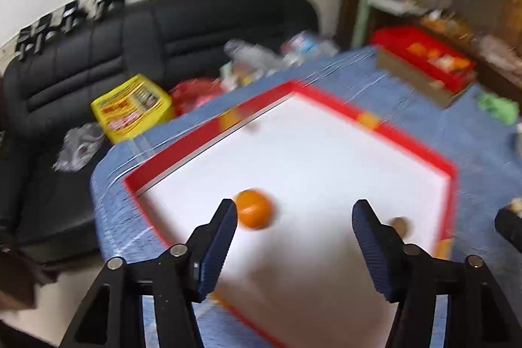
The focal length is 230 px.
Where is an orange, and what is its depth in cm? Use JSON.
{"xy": [254, 209], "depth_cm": 16.5}
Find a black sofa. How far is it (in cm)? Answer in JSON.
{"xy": [101, 60], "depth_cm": 68.9}
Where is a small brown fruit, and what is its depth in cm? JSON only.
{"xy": [400, 224], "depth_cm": 18.7}
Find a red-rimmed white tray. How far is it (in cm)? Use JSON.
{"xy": [401, 138], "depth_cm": 27.0}
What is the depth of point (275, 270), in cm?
15.5
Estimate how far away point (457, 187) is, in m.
0.242
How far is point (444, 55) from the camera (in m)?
0.523
